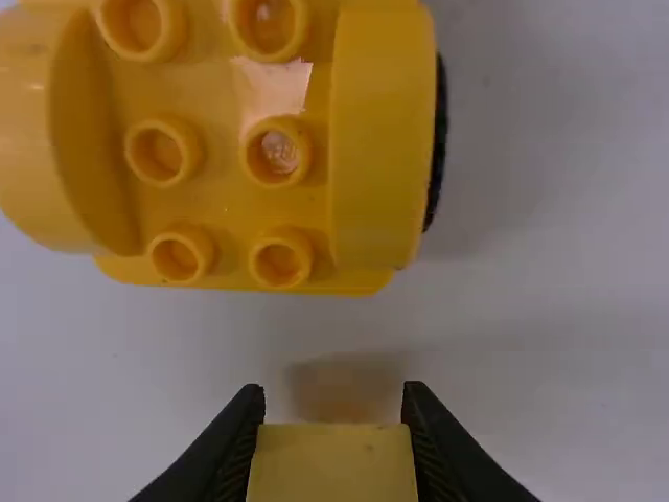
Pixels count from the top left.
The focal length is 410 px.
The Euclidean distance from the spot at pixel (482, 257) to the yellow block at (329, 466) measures 5.0cm.
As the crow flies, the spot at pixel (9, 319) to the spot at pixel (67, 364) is 1.8cm.
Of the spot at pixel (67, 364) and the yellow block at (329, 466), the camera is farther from the spot at pixel (67, 364).
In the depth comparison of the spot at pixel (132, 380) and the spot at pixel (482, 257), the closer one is the spot at pixel (482, 257).
